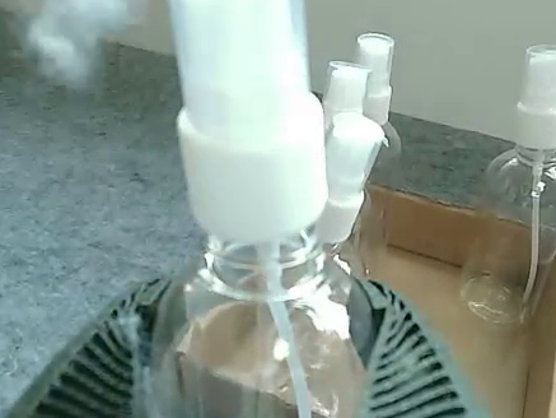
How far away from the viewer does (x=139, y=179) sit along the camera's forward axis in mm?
415

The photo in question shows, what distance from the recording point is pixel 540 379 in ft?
0.85

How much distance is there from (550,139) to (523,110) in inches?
0.66

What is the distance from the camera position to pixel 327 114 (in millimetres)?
229

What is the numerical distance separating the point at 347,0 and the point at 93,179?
0.25m

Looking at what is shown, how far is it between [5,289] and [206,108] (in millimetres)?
290

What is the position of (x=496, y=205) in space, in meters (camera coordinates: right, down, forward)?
(0.107, -0.002, 0.280)

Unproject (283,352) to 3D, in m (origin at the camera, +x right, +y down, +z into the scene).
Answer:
(0.001, 0.025, 0.101)

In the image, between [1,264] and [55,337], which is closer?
[55,337]

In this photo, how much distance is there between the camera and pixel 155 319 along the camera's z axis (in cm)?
10.7

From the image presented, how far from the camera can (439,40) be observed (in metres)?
0.45

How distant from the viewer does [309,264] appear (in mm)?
103

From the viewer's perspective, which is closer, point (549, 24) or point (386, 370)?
point (386, 370)

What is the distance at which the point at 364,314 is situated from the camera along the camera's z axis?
0.11 m

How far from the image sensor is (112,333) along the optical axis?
10.1cm

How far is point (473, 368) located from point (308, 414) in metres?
0.21

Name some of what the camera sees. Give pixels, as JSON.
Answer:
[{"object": "clear plastic bottle", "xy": [244, 386]}]

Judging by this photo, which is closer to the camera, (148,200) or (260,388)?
(260,388)
